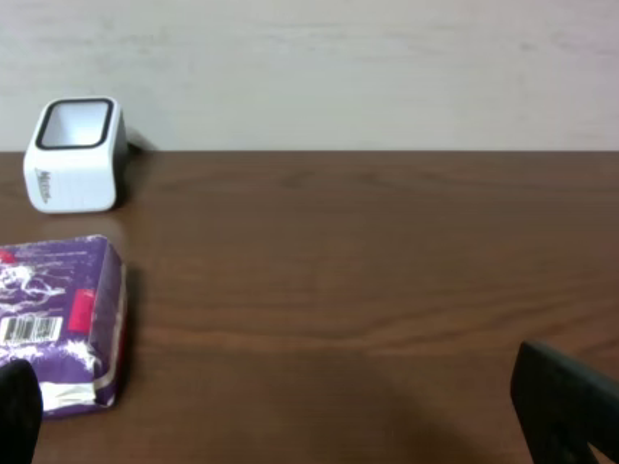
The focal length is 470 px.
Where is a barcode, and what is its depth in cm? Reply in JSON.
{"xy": [26, 328], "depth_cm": 25.7}
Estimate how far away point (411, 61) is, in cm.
54.6
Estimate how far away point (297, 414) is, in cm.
27.4
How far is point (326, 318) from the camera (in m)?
0.34
